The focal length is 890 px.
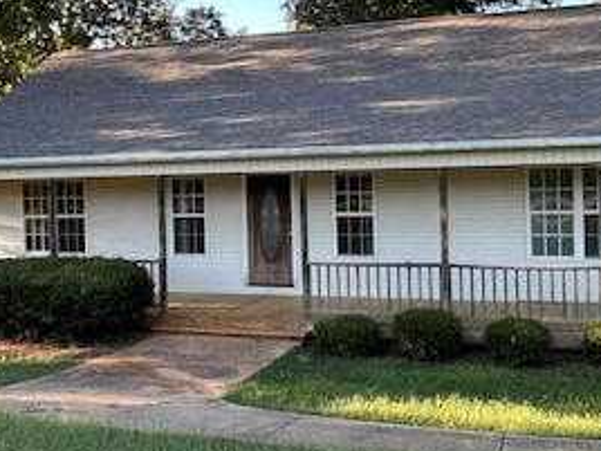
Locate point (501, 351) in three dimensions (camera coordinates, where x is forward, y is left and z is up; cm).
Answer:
(1088, -237, -148)

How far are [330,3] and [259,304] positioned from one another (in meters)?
18.2

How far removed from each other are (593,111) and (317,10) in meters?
19.4

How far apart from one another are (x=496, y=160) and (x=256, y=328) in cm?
392

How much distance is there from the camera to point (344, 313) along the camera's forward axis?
40.0 ft

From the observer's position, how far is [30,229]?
15959mm

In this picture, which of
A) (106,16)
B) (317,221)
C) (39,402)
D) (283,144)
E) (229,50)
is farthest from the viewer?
(106,16)

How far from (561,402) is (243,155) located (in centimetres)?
514

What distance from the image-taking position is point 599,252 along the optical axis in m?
12.6

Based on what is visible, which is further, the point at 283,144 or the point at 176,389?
the point at 283,144

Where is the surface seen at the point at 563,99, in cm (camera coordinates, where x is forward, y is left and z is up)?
(1252, -364, 176)

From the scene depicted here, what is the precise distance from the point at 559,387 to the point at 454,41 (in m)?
8.24

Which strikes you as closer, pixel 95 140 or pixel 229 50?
pixel 95 140

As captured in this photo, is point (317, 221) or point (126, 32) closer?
point (317, 221)

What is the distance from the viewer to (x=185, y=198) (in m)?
15.1

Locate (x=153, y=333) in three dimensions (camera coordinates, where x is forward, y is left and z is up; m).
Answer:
(12.61, 2.10, -1.52)

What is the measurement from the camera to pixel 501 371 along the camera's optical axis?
10662 mm

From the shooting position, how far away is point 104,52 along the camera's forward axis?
19.4 meters

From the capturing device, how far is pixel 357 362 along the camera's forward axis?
1112 centimetres

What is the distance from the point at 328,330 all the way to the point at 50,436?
499 cm

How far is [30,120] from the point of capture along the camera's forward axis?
1568cm

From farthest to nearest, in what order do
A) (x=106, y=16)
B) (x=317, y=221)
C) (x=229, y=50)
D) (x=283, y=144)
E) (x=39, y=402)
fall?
(x=106, y=16) → (x=229, y=50) → (x=317, y=221) → (x=283, y=144) → (x=39, y=402)

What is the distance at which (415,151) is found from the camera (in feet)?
37.4
